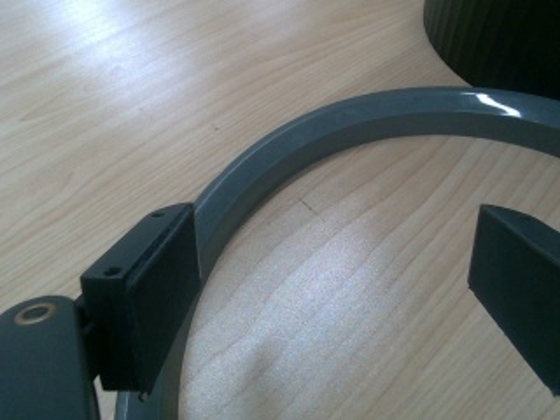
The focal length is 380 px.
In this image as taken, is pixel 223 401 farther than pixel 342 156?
No

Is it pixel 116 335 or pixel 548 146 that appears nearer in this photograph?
pixel 116 335

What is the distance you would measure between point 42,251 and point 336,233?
13.6 centimetres

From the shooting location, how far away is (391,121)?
0.630ft

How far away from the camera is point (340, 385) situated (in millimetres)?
137

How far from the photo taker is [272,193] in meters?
0.19

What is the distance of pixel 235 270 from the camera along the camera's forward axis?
0.17 meters

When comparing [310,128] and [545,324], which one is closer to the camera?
[545,324]

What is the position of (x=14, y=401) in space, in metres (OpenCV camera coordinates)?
(-0.034, 0.024, 0.050)

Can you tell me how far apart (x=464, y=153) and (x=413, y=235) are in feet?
0.19

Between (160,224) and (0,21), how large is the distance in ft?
1.02

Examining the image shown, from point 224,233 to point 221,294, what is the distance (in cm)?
2.8

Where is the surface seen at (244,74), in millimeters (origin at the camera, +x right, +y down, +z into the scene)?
(-22, -85, 238)

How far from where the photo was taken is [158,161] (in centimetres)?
20.5

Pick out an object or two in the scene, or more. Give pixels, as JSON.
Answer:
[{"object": "ring", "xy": [350, 132]}]

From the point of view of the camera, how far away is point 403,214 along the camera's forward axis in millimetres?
173

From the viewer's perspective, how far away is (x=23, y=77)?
0.841 feet

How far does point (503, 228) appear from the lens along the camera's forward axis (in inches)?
3.30
